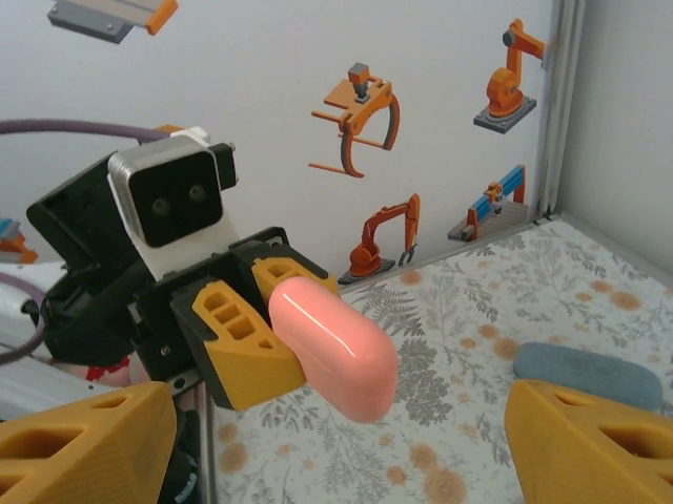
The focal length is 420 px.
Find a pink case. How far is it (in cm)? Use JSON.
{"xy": [347, 356], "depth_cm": 13.2}
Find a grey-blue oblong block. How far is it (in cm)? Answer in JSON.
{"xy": [613, 378], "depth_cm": 49.1}
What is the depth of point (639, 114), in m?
0.656
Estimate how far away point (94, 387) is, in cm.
42.3
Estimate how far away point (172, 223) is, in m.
0.193
